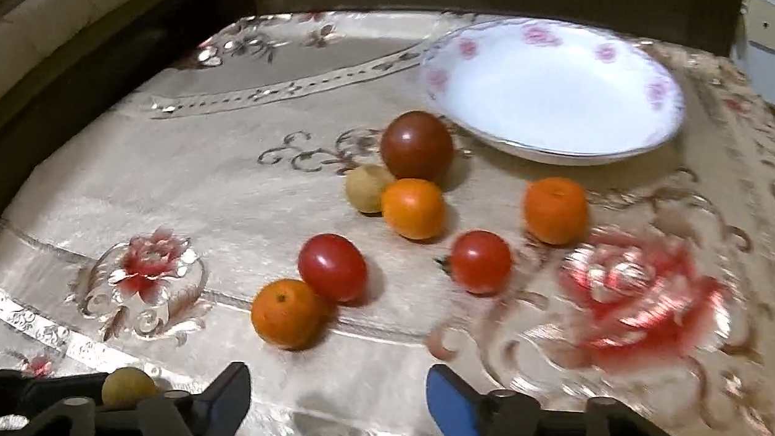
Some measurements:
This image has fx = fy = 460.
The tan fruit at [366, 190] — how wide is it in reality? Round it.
2 centimeters
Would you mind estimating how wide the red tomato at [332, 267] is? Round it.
3 centimeters
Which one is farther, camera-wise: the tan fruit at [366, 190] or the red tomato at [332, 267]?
The tan fruit
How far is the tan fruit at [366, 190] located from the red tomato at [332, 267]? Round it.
5 centimeters
